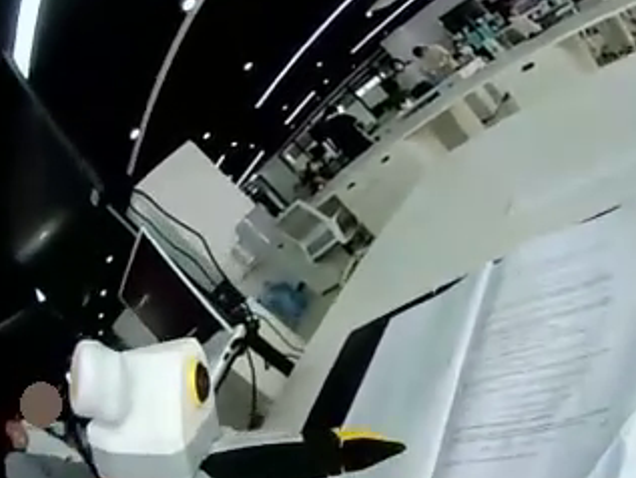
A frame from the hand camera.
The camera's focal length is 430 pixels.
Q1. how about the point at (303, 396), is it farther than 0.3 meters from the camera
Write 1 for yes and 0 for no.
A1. 1

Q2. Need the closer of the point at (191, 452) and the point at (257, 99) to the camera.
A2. The point at (191, 452)

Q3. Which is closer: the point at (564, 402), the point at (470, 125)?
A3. The point at (564, 402)

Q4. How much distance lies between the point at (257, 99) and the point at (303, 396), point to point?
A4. 5.37 meters

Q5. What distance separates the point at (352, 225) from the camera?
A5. 3.53 meters

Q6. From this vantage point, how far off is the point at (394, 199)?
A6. 2.92 meters

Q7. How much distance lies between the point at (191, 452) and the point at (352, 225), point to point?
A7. 3.37 meters

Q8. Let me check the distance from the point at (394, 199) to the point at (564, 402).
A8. 2.76 meters

